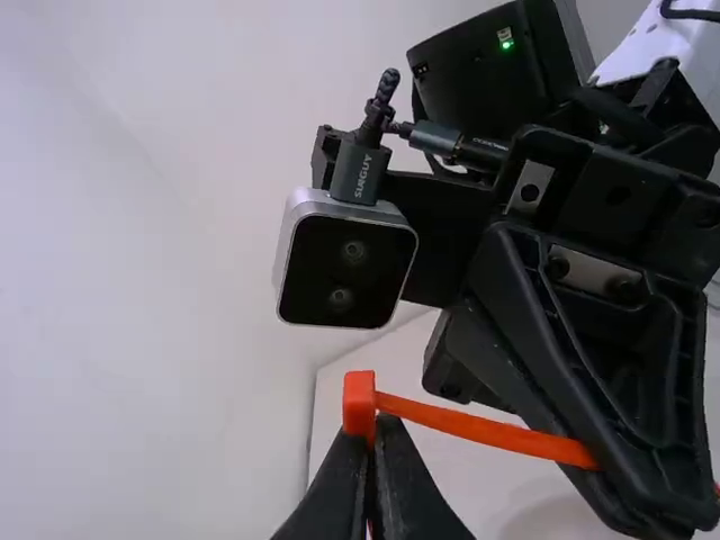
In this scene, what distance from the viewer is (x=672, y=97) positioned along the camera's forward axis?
0.217 meters

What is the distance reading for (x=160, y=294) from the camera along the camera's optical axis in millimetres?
683

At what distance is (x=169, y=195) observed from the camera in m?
0.876

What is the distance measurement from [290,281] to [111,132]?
0.842 meters

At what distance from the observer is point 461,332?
5.50 inches

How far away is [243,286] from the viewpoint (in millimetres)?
967

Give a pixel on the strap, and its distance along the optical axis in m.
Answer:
(484, 428), 0.087 m

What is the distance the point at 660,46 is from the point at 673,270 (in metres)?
0.175

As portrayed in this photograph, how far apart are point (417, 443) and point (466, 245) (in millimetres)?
601

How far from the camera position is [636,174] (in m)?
0.130

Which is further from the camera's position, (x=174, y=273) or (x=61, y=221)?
(x=174, y=273)

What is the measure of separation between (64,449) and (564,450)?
487 mm

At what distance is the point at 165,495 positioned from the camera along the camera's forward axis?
0.494 meters

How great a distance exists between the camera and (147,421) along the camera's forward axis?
52.8 cm

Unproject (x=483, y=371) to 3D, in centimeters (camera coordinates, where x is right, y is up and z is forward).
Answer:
(3.3, -2.8, 12.7)

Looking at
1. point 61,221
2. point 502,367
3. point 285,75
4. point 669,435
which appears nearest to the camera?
point 669,435

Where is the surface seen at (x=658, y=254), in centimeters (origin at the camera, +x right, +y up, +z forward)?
(8.6, 0.6, 12.9)
